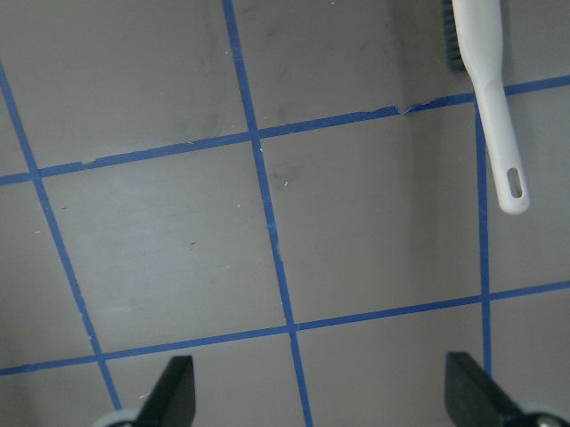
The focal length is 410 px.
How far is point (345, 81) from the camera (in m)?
0.422
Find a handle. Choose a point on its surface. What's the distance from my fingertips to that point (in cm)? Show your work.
Where the fingertips would meet: at (317, 363), depth ≈ 16.0 cm
Handle: at (501, 147), depth ≈ 36.7 cm
Forward = object depth - fingertip depth = 36.7 - 16.0 = 20.7 cm
Right of the fingertips ≈ 17.9 cm
Down from the fingertips ≈ -11.8 cm
Total distance = √(forward² + right² + down²) = √(20.7² + 17.9² + (-11.8)²) = 29.8 cm
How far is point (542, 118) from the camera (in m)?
0.434
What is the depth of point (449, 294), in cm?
49.4
